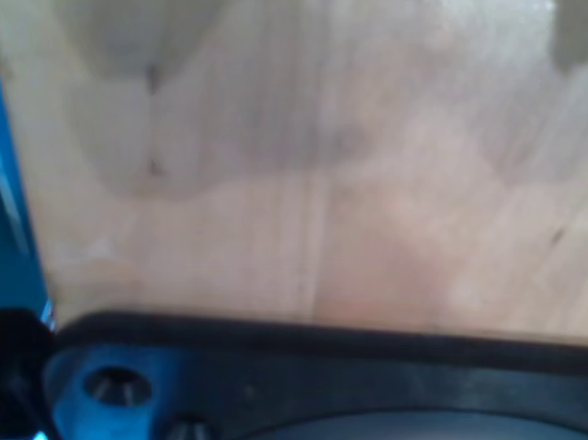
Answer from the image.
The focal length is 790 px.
- Looking at this photo, is the surface at (260,234) farther from the camera than the surface at (315,39)?
- Yep
- Find the depth of the pale wooden board seen at (330,130). Give it in centimetres.
- 10.1cm
- Which one is closer to the lens, the surface at (319,70) or the surface at (522,321), in this image?
- The surface at (319,70)
- Work out how far the surface at (398,77) is from the camera's viewpoint. Give it in centimetres.
- 9.5cm
